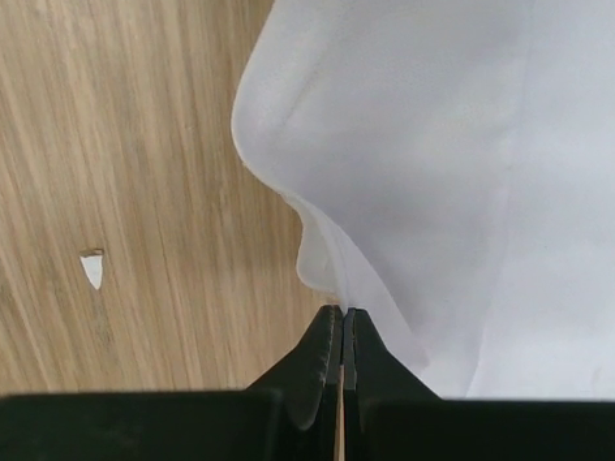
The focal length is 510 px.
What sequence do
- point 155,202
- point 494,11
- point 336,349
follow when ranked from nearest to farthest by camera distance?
point 336,349 → point 494,11 → point 155,202

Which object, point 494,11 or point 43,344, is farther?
point 43,344

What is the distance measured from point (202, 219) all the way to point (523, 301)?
0.426 feet

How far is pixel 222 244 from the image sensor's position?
17.8 cm

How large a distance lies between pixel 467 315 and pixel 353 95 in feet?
0.320

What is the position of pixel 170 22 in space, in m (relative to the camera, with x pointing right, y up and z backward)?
(-0.038, 0.058, -0.148)

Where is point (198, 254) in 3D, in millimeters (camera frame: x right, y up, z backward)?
(-37, -8, -179)

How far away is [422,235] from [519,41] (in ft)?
0.227

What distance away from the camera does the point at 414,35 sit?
0.149 meters

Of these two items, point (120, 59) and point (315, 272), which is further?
point (315, 272)

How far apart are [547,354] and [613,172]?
8.5 cm

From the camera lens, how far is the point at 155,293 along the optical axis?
0.599 feet

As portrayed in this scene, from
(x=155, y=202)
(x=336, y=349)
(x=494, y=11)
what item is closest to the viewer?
(x=336, y=349)

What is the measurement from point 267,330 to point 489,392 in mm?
105

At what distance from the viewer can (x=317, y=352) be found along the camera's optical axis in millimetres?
103

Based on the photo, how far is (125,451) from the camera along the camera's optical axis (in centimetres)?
3.2

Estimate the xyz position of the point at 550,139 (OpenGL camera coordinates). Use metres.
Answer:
(0.084, 0.031, -0.170)

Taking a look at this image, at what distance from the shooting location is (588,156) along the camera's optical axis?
175 millimetres

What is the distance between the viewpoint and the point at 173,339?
19.2 centimetres

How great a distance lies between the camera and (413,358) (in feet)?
0.659

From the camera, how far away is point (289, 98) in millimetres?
156

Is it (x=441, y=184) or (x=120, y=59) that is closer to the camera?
(x=120, y=59)

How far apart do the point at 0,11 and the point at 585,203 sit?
0.637 ft
